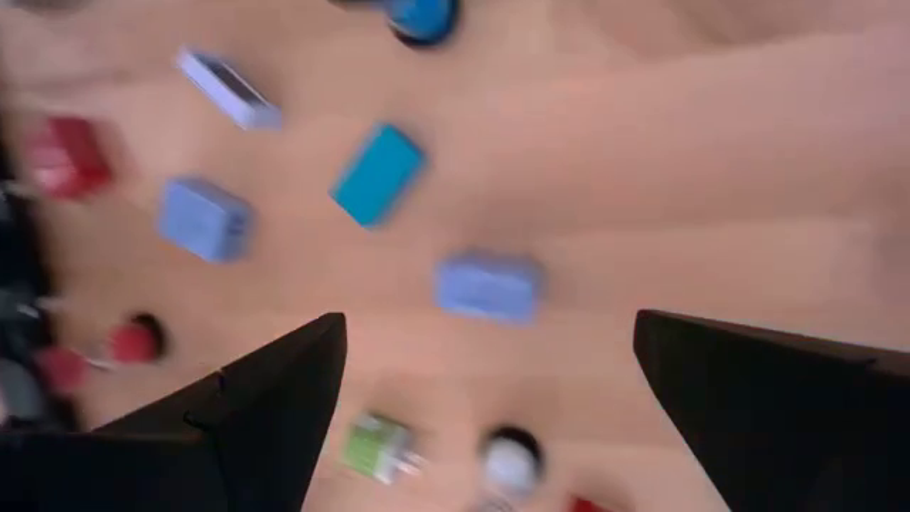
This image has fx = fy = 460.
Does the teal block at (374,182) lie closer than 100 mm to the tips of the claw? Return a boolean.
False
